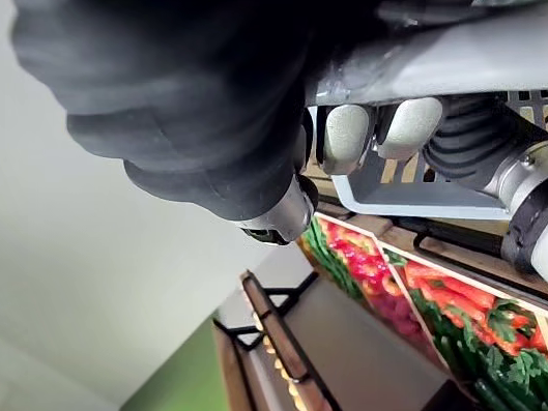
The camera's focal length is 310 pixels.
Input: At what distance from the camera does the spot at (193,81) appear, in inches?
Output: 1.9
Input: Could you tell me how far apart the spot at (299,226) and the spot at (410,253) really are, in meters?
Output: 0.692
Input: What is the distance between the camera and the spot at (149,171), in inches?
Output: 2.7
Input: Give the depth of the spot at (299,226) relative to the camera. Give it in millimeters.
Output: 118
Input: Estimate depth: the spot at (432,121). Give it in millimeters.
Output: 92
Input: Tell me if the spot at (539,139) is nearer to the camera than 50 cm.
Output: yes
